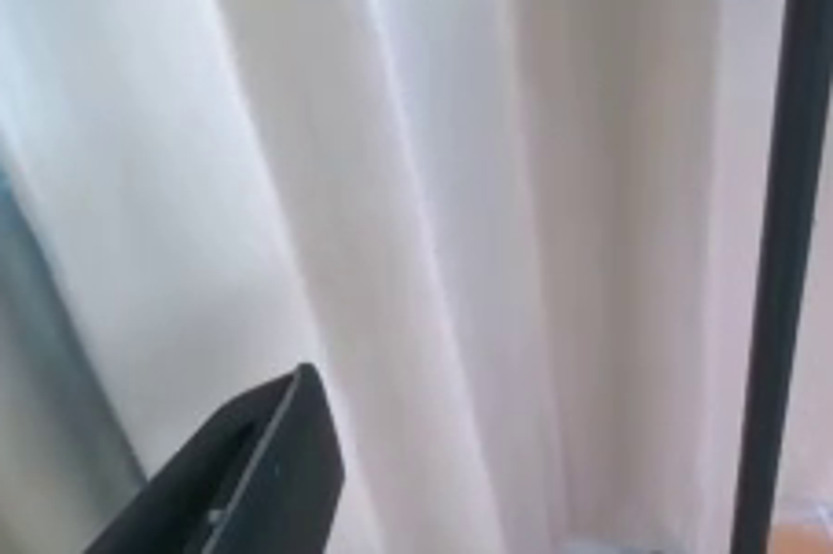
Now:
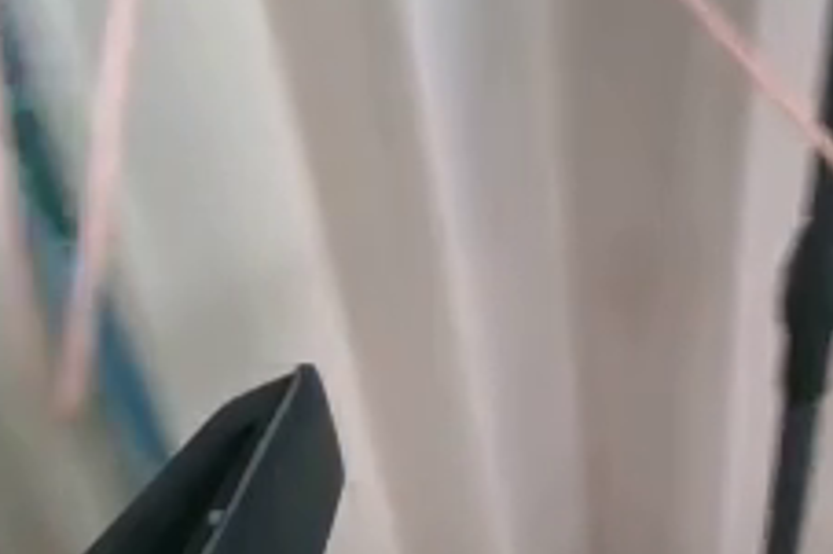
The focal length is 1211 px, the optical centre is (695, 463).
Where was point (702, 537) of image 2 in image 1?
[687, 228]
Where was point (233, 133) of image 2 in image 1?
out of view
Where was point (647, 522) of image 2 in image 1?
[616, 214]
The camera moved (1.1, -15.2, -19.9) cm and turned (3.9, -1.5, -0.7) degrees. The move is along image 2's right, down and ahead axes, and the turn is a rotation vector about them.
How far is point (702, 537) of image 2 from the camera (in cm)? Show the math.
Match in image 1: (687, 228)
Lens distortion: small
With the camera's turn undone = (687, 228) rotated by (-3.9, 1.5, 0.7) degrees = (721, 313)
Parallax in y = 313 - 537 = -224 px
Pixels from centre = 313 - 463 = -150 px
Depth = (focal length * move down - pixels from centre * move ahead) / parallax = (1211 * (-15.2) - (-150) * (-19.9)) / (-224) = (-18407.2 - 2985) / (-224) = -21392.2 / (-224) = 95.5 cm
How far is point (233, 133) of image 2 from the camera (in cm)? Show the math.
Match in image 1: out of view, so can't triangulate
Depth ~ 64.6 cm
